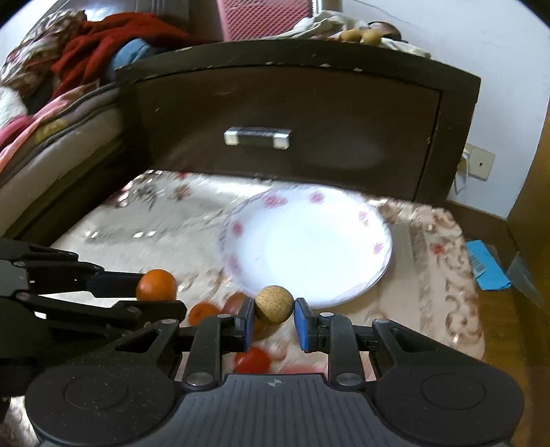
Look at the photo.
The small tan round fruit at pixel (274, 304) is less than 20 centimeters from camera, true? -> yes
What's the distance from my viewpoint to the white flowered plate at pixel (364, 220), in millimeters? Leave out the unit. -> 291
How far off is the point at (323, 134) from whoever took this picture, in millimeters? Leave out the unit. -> 306
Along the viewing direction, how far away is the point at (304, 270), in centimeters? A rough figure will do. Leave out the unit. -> 27
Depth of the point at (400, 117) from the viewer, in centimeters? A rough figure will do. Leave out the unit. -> 26
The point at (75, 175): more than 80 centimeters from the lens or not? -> no
